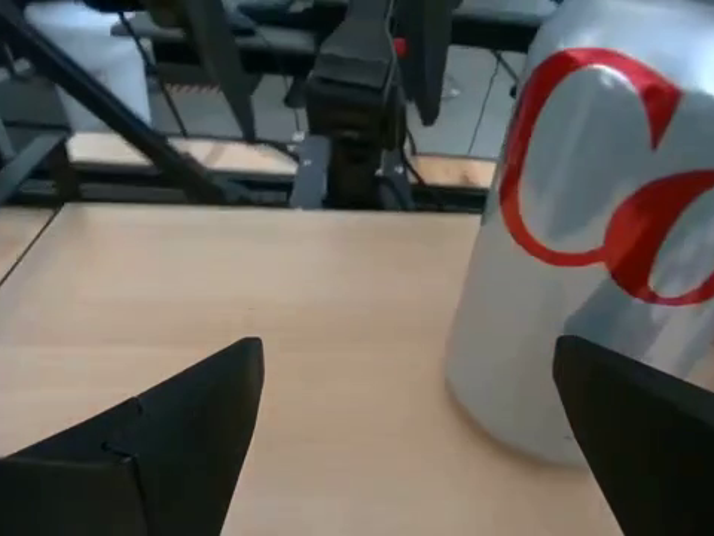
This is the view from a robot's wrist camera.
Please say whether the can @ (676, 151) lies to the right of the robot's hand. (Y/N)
Y

